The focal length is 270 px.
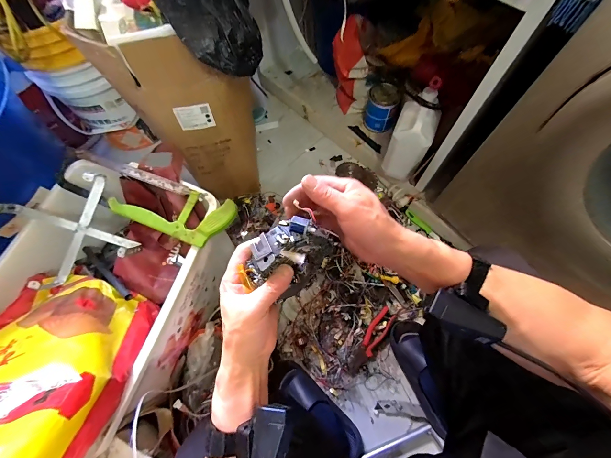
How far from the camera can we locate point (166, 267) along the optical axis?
66.5cm

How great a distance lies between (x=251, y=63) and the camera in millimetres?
568

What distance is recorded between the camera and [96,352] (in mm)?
438

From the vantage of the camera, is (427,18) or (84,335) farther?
(427,18)

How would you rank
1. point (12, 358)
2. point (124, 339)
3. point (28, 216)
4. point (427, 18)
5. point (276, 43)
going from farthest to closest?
1. point (276, 43)
2. point (427, 18)
3. point (28, 216)
4. point (124, 339)
5. point (12, 358)

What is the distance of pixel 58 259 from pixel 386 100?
0.993 m

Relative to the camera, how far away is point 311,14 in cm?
90.2

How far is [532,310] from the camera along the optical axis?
277 millimetres

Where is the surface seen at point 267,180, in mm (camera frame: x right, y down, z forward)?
(-138, -179, 1006)

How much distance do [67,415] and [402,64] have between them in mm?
1063

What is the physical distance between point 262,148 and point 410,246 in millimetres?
871

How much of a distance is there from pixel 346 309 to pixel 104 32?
83.0 centimetres

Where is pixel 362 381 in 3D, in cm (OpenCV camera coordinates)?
(15.6, 41.2, 73.8)

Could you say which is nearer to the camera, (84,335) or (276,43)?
(84,335)

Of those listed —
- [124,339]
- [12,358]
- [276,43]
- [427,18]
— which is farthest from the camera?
[276,43]

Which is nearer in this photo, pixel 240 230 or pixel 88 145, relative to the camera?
pixel 240 230

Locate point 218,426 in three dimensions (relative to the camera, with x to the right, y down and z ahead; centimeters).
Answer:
(-8.7, 19.7, 27.3)

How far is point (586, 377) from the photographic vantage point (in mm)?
264

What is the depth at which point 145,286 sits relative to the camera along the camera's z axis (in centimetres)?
63.4

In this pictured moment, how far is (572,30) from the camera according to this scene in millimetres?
370

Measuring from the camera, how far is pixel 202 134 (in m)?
0.689

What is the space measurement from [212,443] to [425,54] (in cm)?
97.2

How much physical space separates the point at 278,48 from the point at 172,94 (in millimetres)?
614
